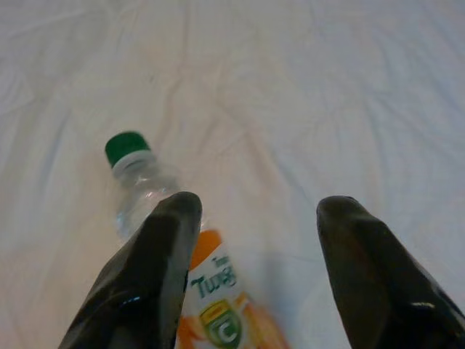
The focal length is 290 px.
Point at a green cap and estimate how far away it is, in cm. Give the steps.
Position in the image: (125, 143)
Edges: (106, 154), (142, 138)
Size in the image = √((142 - 106)² + (154 - 138)²) = 39 px
Actual size ≈ 2.9 cm
Depth = focal length · actual size / size in the image = 290 · 2.9 / 39 = 21.6 cm
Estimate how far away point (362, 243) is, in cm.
7.0
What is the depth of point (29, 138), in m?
0.26
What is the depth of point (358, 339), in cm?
7.2
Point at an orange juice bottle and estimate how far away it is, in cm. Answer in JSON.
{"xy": [221, 318], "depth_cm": 16.0}
